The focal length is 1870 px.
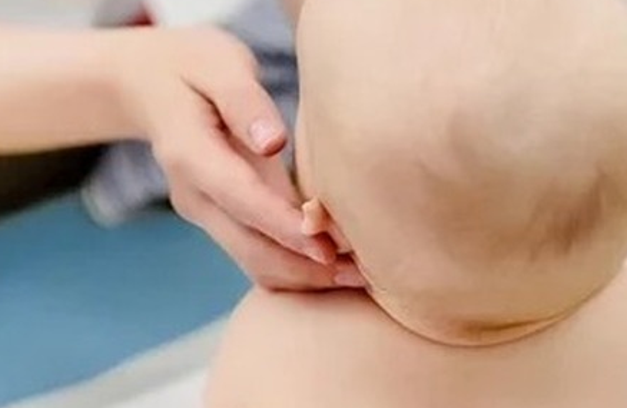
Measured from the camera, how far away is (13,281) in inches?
39.9

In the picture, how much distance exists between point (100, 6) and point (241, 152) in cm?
35

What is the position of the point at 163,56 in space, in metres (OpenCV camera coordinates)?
(-0.06, -0.06, 0.76)

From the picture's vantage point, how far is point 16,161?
1.09 meters

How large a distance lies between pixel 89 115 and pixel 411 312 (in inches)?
8.4

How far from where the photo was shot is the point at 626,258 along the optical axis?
64 cm

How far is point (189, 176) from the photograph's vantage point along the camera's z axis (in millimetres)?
738

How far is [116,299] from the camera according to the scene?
1.00 meters

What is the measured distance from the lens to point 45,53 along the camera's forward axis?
80 centimetres

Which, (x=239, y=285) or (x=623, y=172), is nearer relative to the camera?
(x=623, y=172)

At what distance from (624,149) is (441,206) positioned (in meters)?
0.06

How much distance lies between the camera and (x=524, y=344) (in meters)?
0.68

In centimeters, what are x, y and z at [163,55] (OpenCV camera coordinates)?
(-6, -6, 76)

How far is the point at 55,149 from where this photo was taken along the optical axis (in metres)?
1.09

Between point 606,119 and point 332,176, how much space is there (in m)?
0.10

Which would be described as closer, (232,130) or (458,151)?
(458,151)

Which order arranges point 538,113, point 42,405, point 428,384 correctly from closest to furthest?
point 538,113, point 428,384, point 42,405

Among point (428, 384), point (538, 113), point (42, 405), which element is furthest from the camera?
point (42, 405)

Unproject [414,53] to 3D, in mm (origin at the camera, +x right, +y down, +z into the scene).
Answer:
(31, -47, 582)

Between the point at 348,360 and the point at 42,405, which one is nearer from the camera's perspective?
the point at 348,360

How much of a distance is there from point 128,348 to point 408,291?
36 cm

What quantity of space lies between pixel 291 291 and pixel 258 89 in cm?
8

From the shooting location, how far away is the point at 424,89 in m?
0.58
